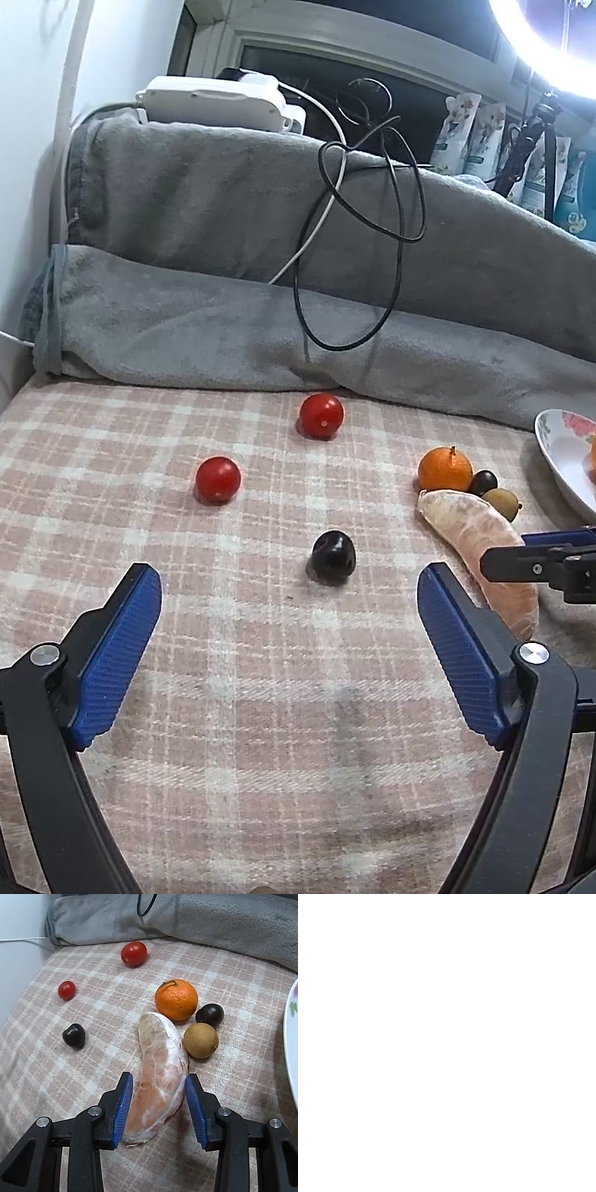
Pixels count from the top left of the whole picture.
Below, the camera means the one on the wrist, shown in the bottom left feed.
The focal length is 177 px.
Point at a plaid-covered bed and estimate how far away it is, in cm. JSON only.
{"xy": [184, 1182], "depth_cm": 9.5}
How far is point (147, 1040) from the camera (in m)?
0.14
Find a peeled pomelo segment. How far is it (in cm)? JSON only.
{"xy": [162, 1079], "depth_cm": 11.3}
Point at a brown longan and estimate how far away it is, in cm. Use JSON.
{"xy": [201, 1040], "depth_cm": 12.1}
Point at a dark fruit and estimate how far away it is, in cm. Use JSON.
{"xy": [209, 1015], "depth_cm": 13.5}
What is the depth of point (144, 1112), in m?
0.11
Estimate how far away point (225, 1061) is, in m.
0.13
